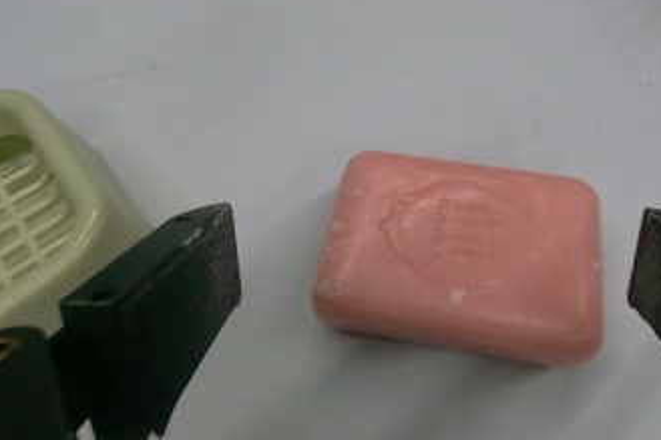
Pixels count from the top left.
Operator: Depth to the pink soap bar located at (459, 256), please.
Robot: 11.5 centimeters
Operator: Would the pink soap bar located at (459, 256) make it through a 20 centimeters-wide passage? (Y/N)
Robot: Y
